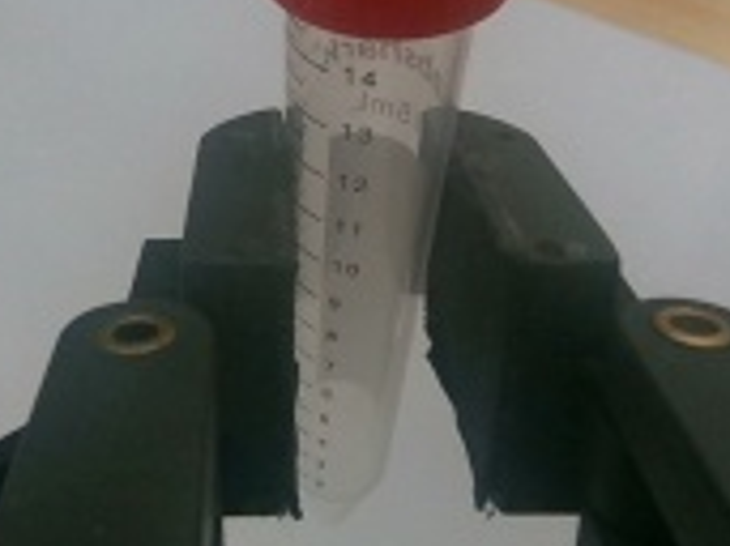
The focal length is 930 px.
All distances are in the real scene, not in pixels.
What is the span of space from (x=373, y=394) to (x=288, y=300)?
0.03 m

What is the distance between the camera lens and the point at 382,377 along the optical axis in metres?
0.10

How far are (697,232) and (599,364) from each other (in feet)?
0.83

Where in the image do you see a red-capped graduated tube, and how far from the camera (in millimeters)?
(373, 181), 80 millimeters

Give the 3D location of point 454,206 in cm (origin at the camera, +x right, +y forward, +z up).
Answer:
(0.8, 8.9, 0.6)

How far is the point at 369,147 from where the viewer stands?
7.8 centimetres

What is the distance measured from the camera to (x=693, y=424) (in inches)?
2.54

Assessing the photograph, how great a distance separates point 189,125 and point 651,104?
171 mm

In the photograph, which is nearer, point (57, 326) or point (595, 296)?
point (595, 296)

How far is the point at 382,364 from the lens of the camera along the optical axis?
100mm

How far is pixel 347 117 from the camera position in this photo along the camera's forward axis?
0.248ft

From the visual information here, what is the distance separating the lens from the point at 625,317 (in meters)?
0.08

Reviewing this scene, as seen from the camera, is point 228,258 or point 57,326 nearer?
point 228,258

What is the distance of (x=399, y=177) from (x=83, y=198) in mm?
243

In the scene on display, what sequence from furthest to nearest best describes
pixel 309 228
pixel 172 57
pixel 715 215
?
1. pixel 172 57
2. pixel 715 215
3. pixel 309 228

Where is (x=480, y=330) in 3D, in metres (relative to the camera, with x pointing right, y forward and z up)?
(0.010, 0.084, -0.005)

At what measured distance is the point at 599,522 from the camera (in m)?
0.08

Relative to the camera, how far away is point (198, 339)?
71 mm
